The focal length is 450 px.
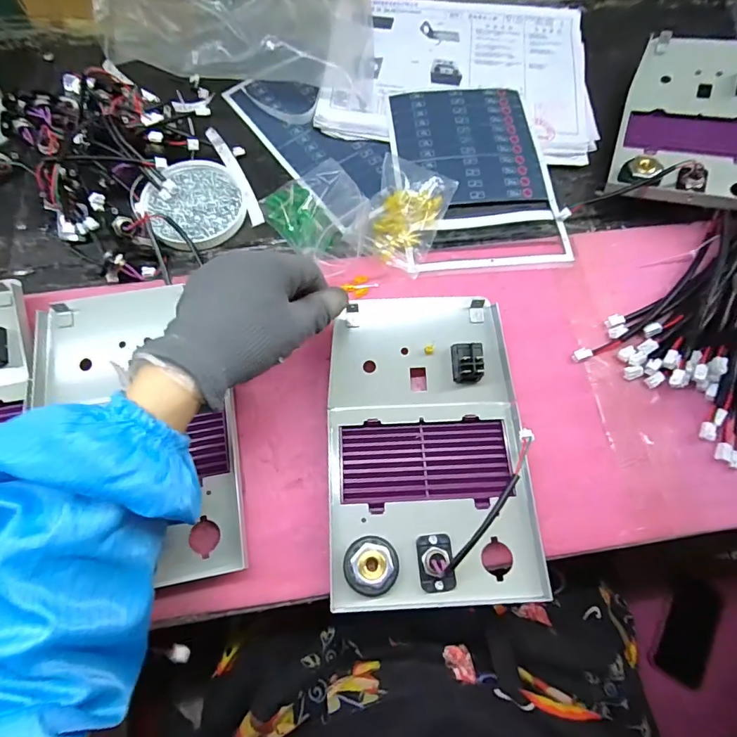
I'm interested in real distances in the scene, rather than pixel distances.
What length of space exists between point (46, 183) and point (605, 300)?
0.53 meters

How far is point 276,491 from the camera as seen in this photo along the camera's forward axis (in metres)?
0.35

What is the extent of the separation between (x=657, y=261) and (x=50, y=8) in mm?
760

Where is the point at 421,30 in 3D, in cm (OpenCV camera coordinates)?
(6.6, -41.8, 55.5)

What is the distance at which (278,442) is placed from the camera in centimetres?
37.2

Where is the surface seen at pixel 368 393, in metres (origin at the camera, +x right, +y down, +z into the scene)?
(0.000, 0.021, 0.371)

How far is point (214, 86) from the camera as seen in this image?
20.34 inches

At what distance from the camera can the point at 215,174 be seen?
461mm

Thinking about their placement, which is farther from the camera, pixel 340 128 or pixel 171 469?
pixel 340 128

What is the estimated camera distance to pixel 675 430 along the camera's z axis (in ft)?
1.25

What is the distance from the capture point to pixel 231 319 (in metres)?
0.27

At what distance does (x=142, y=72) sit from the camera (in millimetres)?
493

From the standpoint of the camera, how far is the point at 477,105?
0.50 metres

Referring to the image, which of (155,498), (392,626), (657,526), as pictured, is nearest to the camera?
(155,498)

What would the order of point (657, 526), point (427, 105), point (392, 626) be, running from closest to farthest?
point (657, 526) → point (392, 626) → point (427, 105)

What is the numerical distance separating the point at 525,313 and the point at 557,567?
29.3 centimetres

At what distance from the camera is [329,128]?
0.49 metres

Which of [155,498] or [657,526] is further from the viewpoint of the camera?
[657,526]

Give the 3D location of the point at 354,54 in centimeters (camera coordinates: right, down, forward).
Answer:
(-1.7, -36.0, 51.4)

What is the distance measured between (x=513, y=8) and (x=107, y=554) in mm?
723

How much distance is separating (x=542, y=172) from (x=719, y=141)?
0.609 ft

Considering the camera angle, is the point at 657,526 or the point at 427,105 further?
the point at 427,105

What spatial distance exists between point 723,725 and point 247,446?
811 mm
